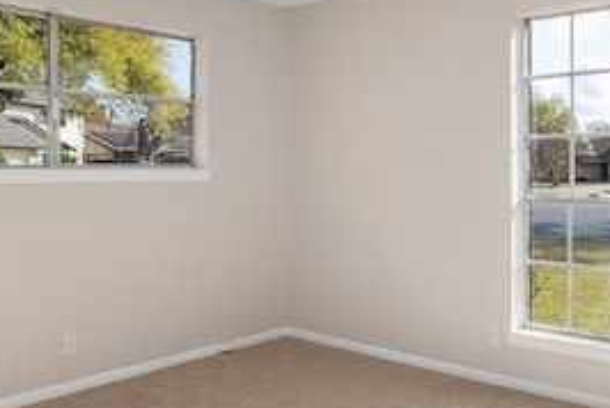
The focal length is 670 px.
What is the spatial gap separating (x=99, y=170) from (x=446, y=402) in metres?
2.53

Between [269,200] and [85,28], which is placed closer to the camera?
[85,28]

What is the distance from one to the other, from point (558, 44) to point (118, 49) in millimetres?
2792

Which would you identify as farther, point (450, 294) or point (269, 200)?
point (269, 200)

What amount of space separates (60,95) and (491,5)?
265 centimetres

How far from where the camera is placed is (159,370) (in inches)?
186

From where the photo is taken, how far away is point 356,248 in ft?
16.1

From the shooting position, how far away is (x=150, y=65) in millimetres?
4792

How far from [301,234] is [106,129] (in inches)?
62.2

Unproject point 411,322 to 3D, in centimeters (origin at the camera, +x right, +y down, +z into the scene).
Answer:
(75, 81, 455)

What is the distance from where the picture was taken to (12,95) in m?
4.26

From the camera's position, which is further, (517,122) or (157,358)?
(157,358)

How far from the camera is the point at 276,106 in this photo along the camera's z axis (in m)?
5.35

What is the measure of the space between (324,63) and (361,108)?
0.52 meters

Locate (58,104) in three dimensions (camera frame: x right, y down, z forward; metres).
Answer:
(-1.41, -0.60, 4.42)

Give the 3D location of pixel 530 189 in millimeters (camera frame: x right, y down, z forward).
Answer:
(1397, -91, 3951)

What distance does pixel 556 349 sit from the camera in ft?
12.1

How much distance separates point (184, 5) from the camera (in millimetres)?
4819

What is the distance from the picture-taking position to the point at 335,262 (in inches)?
200

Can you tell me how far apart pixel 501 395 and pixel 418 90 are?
6.64 ft

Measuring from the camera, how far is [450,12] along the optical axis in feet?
13.8
